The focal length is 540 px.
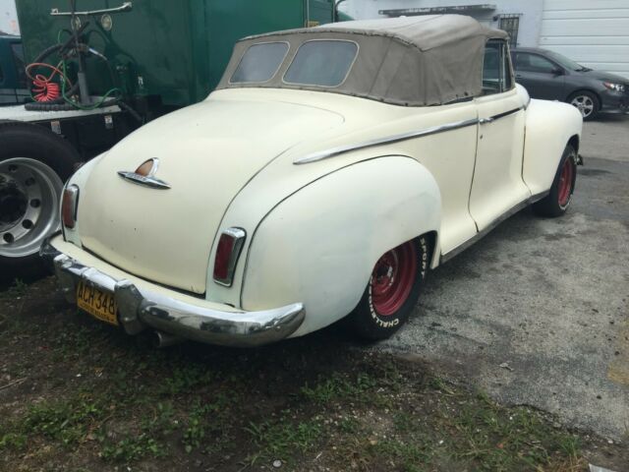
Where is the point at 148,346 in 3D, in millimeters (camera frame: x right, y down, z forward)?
(-954, 637, 3137)

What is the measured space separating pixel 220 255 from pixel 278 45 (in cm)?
207

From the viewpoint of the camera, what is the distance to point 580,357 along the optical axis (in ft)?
10.4

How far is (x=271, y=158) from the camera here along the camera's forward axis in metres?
2.68

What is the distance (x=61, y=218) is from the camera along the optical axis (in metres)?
3.15

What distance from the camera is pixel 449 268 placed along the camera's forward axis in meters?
4.35

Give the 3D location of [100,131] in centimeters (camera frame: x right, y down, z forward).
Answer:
(-184, -90, 468)

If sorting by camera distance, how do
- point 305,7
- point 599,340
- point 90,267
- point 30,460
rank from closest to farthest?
point 30,460 → point 90,267 → point 599,340 → point 305,7

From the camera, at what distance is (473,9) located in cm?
1698

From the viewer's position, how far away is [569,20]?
1603 cm

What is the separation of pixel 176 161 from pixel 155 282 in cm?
62

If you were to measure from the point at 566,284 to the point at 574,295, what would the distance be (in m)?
0.18

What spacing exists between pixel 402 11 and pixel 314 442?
58.3ft

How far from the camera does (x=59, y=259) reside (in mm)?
2889

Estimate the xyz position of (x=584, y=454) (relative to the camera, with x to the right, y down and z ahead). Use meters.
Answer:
(1.19, 0.97, 2.41)

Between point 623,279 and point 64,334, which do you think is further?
point 623,279

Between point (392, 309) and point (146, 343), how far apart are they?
1.47m

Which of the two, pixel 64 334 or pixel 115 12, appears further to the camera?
pixel 115 12

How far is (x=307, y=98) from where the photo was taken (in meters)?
3.39

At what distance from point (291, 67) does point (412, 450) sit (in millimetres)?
2569

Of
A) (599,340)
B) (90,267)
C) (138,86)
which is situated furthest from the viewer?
(138,86)

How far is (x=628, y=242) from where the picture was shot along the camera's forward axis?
493 centimetres
